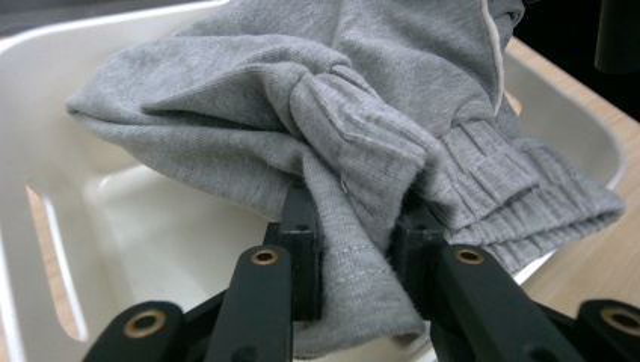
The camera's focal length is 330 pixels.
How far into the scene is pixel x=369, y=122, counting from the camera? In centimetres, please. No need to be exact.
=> approx. 9 cm
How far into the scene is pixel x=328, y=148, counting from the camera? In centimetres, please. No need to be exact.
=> approx. 9 cm
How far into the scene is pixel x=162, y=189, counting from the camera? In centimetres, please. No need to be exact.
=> approx. 22 cm
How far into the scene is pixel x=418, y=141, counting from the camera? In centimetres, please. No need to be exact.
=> approx. 9 cm
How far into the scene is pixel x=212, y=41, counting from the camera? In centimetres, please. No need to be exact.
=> approx. 16 cm
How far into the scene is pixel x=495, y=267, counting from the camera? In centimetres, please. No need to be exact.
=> approx. 7 cm
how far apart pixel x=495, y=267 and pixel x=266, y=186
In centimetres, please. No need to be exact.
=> approx. 8 cm
